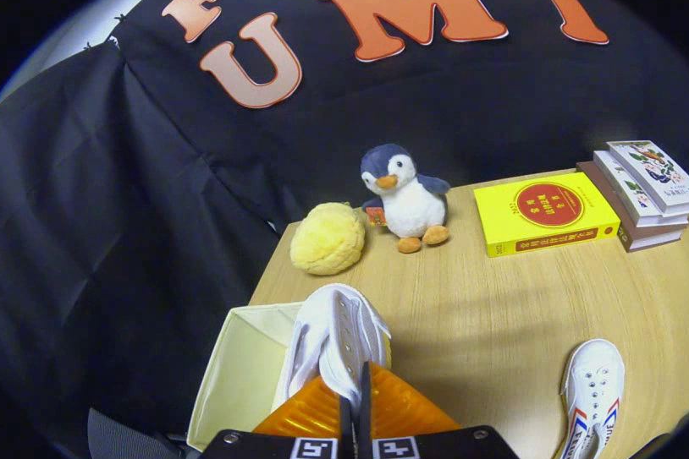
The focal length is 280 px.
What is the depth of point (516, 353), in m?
0.307
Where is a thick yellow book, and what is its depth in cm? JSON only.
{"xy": [546, 211], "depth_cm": 40.4}
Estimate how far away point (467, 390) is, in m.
0.303
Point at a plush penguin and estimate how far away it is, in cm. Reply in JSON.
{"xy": [410, 192], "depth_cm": 47.8}
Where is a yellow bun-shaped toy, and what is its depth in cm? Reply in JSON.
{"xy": [328, 238], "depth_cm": 51.9}
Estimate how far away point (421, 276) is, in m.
0.480
